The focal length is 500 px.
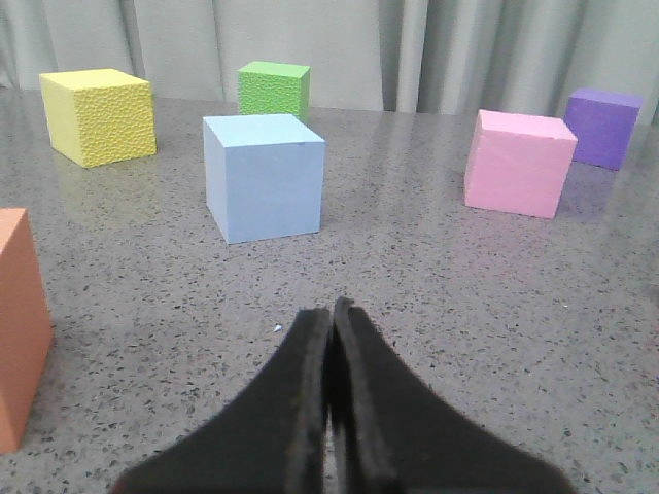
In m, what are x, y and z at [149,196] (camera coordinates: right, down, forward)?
(-0.125, -0.019, 0.351)

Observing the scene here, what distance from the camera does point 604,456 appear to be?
0.183 metres

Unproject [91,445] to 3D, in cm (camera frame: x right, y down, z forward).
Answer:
(-8.0, 7.4, 17.1)

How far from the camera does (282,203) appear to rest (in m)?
0.302

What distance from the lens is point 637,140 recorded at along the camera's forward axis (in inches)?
22.82

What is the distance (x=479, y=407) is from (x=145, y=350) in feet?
0.453

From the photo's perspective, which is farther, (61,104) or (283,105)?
(283,105)

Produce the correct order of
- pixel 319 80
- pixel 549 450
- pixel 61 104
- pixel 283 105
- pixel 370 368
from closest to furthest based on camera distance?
pixel 370 368 < pixel 549 450 < pixel 61 104 < pixel 283 105 < pixel 319 80

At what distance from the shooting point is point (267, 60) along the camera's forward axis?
0.603m

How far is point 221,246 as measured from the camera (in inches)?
11.66

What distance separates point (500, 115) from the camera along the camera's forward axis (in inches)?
15.27

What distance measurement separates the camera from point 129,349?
214 millimetres

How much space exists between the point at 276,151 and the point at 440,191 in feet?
0.535

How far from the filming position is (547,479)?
0.188 ft

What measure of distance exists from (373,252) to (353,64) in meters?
0.367

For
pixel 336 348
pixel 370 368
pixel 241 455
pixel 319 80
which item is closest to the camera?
pixel 241 455

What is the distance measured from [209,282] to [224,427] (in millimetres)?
200

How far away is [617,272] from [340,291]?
171 millimetres

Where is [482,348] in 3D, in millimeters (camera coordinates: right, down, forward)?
(69, 57, 231)

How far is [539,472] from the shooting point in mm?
58

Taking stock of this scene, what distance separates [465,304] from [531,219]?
0.436ft

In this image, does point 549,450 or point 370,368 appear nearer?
point 370,368

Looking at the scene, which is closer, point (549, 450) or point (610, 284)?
point (549, 450)
